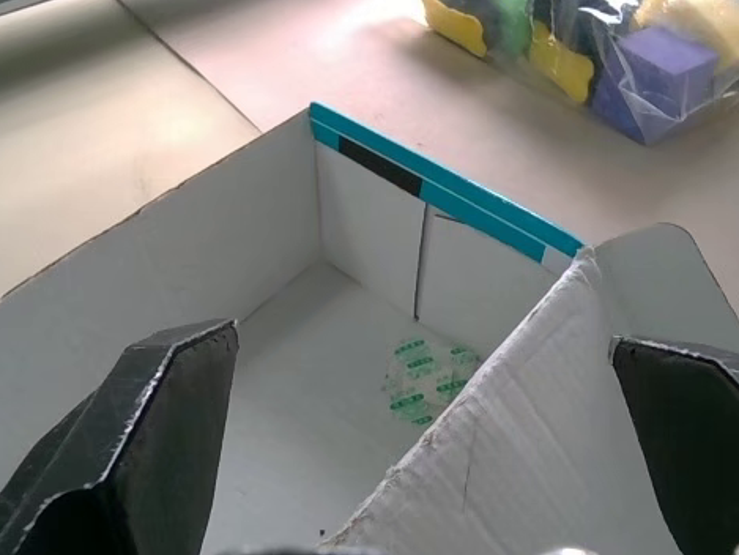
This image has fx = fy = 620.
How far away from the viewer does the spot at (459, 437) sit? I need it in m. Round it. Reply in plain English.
The z-distance from the camera to the spot at (459, 437) is 0.13m.
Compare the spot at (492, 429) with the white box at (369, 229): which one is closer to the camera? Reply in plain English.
Depth-wise, of the spot at (492, 429) and the white box at (369, 229), the nearer is the spot at (492, 429).
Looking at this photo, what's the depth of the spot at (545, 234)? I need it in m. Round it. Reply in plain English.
In this image, the depth of the spot at (545, 234) is roughly 0.22m.
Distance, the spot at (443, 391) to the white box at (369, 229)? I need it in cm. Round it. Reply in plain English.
The spot at (443, 391) and the white box at (369, 229) are 8cm apart.
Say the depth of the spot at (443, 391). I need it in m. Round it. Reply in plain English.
The spot at (443, 391) is at a depth of 0.28m.
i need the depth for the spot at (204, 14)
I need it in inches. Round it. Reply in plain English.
The distance between the lens and the spot at (204, 14) is 20in.
